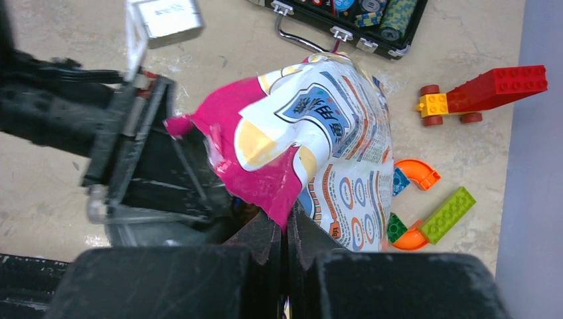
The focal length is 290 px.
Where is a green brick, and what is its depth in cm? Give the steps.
Pixel: (458, 204)
Edge pixels: (439, 207), (455, 223)
Apparent size = √((455 − 439)² + (223 − 207)²) = 23 px
Actual size ≈ 3.6 cm
Depth = focal length × actual size ÷ apparent size = 290 × 3.6 ÷ 23 = 45.4 cm
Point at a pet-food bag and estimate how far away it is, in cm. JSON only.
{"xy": [294, 123], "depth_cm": 12.9}
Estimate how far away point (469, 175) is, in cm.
45.9
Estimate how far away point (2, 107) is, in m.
0.173
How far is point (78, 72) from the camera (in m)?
0.197
